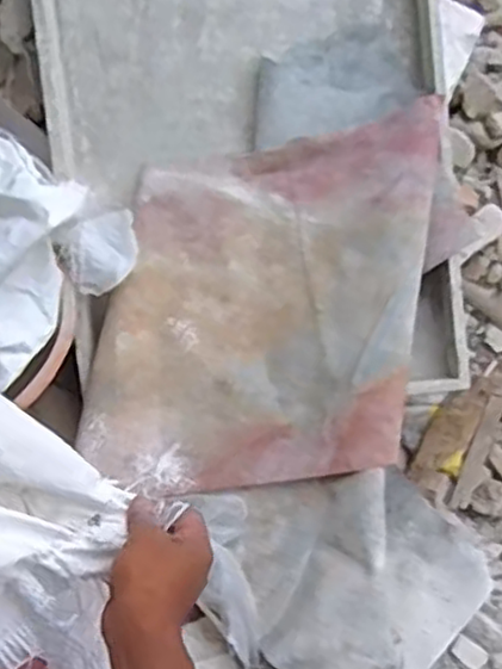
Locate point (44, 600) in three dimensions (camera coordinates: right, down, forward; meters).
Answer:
(-0.145, 0.188, 0.560)

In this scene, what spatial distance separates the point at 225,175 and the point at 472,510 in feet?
2.429

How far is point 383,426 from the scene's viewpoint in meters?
1.209

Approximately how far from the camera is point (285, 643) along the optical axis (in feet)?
3.763

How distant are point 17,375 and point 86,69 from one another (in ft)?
1.767

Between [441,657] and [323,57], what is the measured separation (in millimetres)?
1017

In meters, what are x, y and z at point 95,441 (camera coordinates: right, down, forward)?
(-0.233, 0.165, 1.224)

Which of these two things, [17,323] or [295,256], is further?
[295,256]

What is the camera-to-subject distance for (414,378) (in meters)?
1.305

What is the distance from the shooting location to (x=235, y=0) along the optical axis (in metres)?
1.386

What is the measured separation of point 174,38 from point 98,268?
41.5 centimetres

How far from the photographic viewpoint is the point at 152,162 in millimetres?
1364

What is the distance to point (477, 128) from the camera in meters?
1.484

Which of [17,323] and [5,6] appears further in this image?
[5,6]

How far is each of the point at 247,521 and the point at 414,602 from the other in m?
0.341

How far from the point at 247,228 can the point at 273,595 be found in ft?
1.903

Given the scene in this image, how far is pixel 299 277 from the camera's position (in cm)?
129.1

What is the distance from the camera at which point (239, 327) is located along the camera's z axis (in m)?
1.296

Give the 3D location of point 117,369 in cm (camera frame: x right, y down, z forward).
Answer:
(-20.1, 5.6, 124.2)

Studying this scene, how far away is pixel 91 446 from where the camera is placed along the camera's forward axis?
1.221 meters
